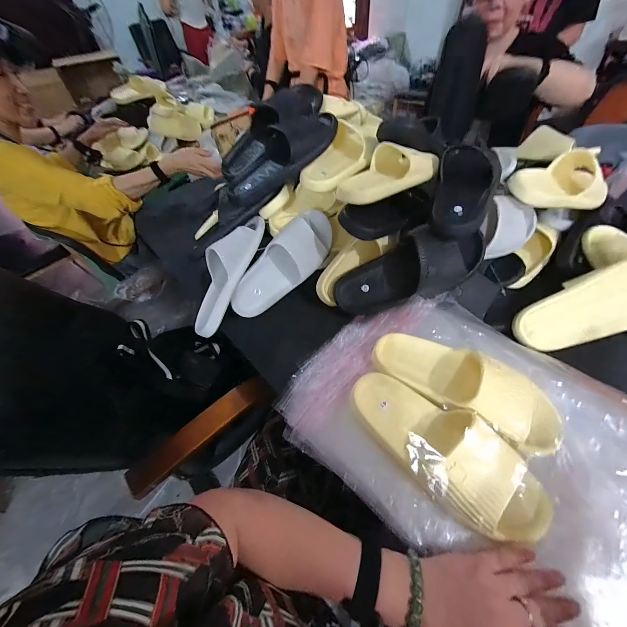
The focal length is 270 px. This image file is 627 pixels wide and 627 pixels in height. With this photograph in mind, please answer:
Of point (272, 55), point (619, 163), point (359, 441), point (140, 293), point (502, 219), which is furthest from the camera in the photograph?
point (272, 55)

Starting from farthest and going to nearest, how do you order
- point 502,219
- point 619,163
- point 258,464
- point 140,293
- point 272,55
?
point 272,55 > point 619,163 > point 140,293 > point 258,464 > point 502,219

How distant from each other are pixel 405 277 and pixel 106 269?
112.7cm

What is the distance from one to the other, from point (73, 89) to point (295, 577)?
8.275ft

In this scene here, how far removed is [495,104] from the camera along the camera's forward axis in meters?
0.919

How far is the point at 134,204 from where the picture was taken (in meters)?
0.831

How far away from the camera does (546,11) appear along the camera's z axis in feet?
3.521

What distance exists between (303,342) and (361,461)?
31.0 centimetres

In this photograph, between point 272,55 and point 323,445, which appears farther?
point 272,55

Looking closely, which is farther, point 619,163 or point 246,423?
point 619,163

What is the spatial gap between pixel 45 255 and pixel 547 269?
7.251 ft

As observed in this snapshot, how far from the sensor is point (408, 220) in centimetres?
51.4

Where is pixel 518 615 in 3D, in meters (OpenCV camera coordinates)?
(0.194, 0.286, 0.252)

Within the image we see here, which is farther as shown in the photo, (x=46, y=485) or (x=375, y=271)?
(x=46, y=485)

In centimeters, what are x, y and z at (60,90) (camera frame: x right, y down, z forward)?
(-159.2, -140.7, 167.8)

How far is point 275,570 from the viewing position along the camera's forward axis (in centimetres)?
27.2

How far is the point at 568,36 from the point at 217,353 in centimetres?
195.1

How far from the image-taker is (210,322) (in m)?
0.506

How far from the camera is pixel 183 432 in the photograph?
1.866 feet

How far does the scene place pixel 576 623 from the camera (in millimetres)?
275

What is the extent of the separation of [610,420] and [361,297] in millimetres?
382

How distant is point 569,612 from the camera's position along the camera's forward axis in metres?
0.261

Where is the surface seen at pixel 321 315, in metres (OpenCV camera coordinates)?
(0.020, 0.004, 0.644)
